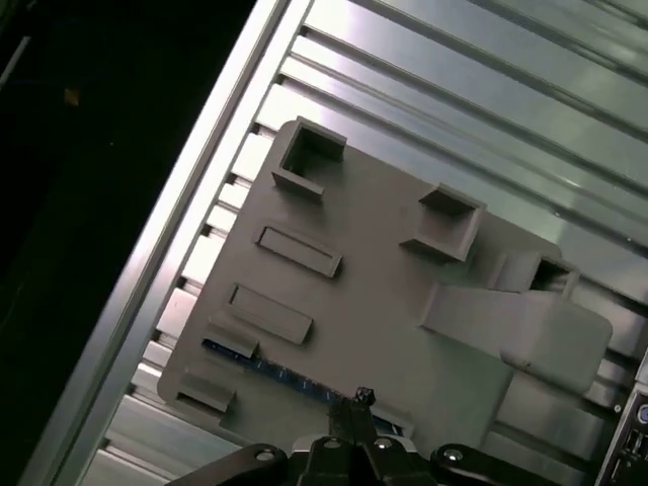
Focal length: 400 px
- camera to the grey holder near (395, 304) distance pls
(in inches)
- 10.7 inches
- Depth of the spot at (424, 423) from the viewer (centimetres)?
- 27.1 centimetres
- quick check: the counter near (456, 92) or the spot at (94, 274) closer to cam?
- the counter near (456, 92)
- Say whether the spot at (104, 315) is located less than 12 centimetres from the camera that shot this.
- no
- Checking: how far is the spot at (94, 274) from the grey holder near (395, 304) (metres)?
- 1.006 metres
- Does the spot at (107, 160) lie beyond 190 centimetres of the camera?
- no
